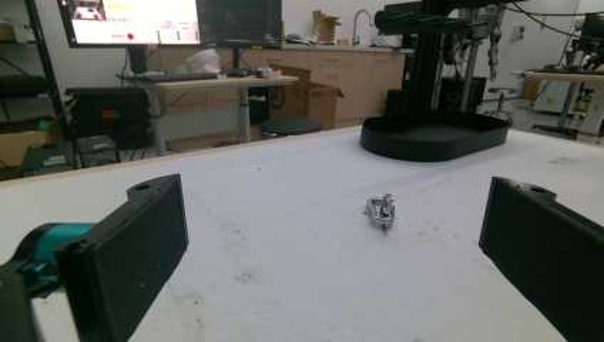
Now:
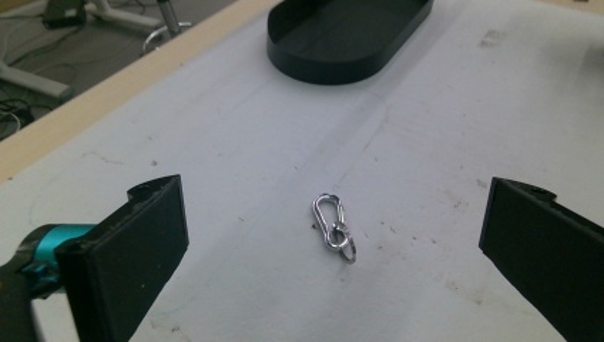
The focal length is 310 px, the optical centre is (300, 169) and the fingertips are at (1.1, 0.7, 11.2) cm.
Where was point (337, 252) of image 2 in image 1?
[380, 226]
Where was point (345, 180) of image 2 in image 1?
[401, 199]
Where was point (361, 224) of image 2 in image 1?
[407, 220]
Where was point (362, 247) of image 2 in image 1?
[404, 231]
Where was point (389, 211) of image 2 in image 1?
[435, 219]
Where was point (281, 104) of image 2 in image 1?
[361, 162]
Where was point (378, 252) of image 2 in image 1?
[417, 236]
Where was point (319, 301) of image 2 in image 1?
[355, 246]
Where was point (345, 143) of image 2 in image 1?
[407, 184]
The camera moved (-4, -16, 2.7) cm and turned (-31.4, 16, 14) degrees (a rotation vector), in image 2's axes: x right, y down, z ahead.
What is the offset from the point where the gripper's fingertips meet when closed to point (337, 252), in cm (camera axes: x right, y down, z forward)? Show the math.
In image 1: (380, 226)
Lens distortion: small
With the camera's turn undone = (380, 226) rotated by (31.4, -16, -14) degrees = (282, 40)
Shift in y = 40 − 252 = -212 px
Pixels from centre = 40 − 169 = -129 px
Depth = (focal length × move down − pixels from centre × move ahead) ÷ shift = (310 × (-16) − (-129) × 2.7) ÷ (-212) = (-4960 − (-348.3)) ÷ (-212) = -4611.7 ÷ (-212) = 21.8 cm
Right of the camera = (x − centre x) × depth ÷ focal length = (337 − 300) × 21.8 ÷ 310 = 2.6 cm
Down from the camera = (y − centre y) × depth ÷ focal length = (252 − 169) × 21.8 ÷ 310 = 5.8 cm
Offset = (right, down, depth) − fingertips = (2.6, 5.8, 21.8) − (1.1, 0.7, 11.2) = (1.5, 5.1, 10.6) cm
If I closed now, would that point be between the fingertips? no
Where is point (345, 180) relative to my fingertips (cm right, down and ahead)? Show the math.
In image 1: (401, 199)
Lens distortion: small
With the camera's turn undone = (401, 199) rotated by (31.4, -16, -14) degrees = (298, 5)
Shift in y = 5 − 180 = -175 px
Pixels from centre = 5 − 169 = -164 px
Depth = (focal length × move down − pixels from centre × move ahead) ÷ shift = (310 × (-16) − (-164) × 2.7) ÷ (-175) = (-4960 − (-442.8)) ÷ (-175) = -4517.2 ÷ (-175) = 25.8 cm
Right of the camera = (x − centre x) × depth ÷ focal length = (345 − 300) × 25.8 ÷ 310 = 3.7 cm
Down from the camera = (y − centre y) × depth ÷ focal length = (180 − 169) × 25.8 ÷ 310 = 0.9 cm
Offset = (right, down, depth) − fingertips = (3.7, 0.9, 25.8) − (1.1, 0.7, 11.2) = (2.6, 0.2, 14.6) cm
If I closed now, would that point be between the fingertips? no
